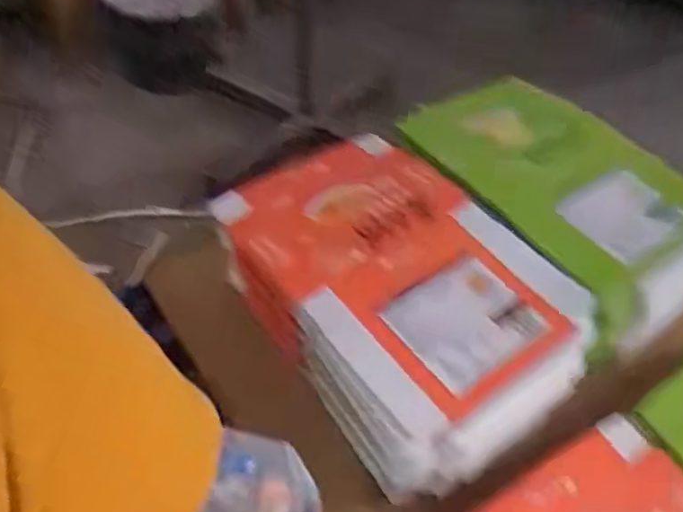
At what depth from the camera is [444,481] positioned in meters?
0.69

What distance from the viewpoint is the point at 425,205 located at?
0.80m

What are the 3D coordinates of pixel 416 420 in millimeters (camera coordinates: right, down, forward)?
(80, 175, 593)

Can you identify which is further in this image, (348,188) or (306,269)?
(348,188)

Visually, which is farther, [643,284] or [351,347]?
[643,284]

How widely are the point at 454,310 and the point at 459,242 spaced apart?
0.11 m

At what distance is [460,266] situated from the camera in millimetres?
735

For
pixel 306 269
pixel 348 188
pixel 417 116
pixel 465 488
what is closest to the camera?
pixel 465 488

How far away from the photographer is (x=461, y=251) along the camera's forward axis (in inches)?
29.45

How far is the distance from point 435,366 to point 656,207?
406mm

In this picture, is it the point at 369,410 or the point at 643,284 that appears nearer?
the point at 369,410

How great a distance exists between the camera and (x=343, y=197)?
0.85 m

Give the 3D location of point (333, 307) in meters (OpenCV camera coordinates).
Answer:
(-0.008, 0.064, 0.706)

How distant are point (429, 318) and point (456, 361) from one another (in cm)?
6.9

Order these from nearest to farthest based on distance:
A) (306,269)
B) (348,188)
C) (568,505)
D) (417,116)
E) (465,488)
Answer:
(568,505)
(465,488)
(306,269)
(348,188)
(417,116)

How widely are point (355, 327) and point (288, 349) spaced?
0.12 m

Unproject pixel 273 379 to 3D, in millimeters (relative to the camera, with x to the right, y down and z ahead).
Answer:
(-90, 167, 777)

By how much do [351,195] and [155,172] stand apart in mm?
644

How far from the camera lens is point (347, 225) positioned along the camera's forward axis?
2.618 feet

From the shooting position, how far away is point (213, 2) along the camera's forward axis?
1828 millimetres

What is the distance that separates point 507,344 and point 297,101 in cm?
105.3

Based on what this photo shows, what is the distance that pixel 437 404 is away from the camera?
61.0cm

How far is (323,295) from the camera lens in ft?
2.36
